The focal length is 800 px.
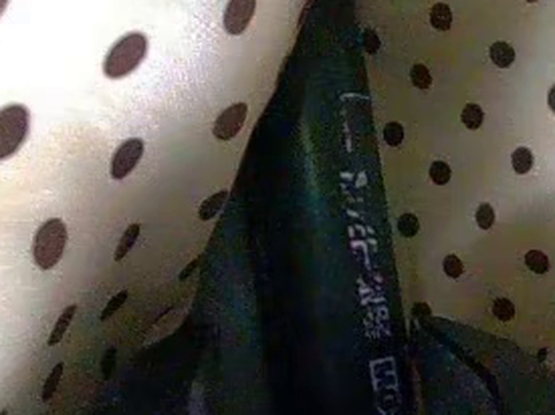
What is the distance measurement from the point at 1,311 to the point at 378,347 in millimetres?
49

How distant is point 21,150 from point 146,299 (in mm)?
35

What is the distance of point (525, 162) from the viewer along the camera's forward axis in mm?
113

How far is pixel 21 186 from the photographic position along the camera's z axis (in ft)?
0.21

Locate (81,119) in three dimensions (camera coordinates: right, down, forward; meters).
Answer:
(-0.016, -0.007, 0.067)

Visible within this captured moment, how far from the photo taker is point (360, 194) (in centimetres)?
10.1

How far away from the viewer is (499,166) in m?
0.12

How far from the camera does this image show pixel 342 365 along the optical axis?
98 millimetres

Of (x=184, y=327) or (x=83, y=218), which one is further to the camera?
(x=184, y=327)

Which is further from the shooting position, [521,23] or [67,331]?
[521,23]

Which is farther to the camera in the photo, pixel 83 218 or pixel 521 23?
pixel 521 23

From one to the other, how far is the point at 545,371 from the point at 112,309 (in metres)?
0.05

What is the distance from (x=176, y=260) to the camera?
96mm

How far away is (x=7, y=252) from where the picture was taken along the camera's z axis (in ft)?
0.22

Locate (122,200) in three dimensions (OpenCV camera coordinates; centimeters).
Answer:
(-1.5, -0.1, 7.4)

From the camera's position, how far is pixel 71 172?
68 millimetres

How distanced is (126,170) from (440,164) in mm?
61

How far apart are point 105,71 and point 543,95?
6.7cm

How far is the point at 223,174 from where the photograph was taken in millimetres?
94

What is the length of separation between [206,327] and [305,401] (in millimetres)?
16

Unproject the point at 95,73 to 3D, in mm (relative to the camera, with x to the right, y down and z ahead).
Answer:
(-15, -11, 66)
